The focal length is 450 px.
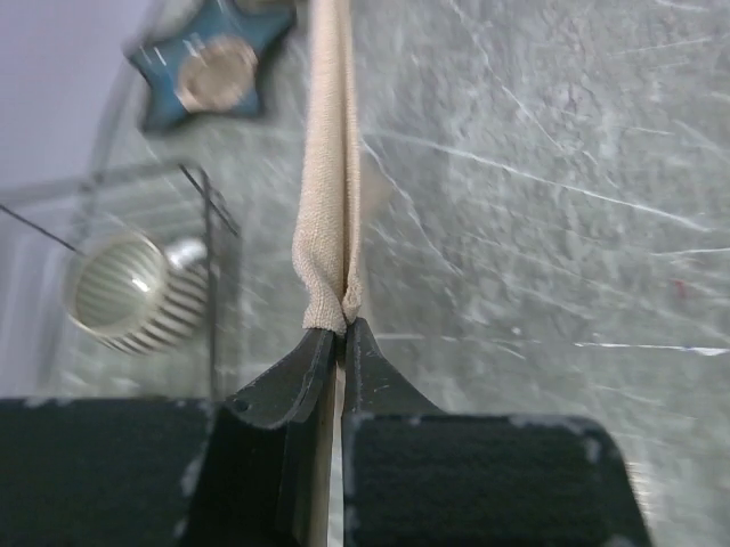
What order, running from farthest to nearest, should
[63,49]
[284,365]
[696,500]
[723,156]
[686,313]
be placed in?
[63,49], [723,156], [686,313], [696,500], [284,365]

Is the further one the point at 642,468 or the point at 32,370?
the point at 32,370

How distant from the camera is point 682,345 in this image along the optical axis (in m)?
0.339

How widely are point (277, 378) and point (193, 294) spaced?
0.317m

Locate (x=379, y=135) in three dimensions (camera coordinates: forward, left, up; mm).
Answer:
(462, -16, 146)

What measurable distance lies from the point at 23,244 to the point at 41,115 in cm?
13.9

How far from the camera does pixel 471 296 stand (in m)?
0.389

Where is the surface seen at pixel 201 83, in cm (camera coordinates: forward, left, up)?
(53.2, 19.5, 23.1)

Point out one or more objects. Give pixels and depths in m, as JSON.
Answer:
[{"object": "folded cloth", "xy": [329, 171], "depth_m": 0.164}]

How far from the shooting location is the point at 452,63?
18.43 inches

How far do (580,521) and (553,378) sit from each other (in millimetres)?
359

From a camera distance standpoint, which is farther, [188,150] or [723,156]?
[188,150]

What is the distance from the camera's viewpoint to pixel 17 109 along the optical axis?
44.3 cm

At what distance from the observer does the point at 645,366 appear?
34.2cm

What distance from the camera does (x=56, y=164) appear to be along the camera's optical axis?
1.603 feet

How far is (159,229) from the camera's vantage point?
49.1 centimetres

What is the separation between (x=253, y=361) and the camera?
1.374ft

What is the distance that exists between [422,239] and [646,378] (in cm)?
21.2
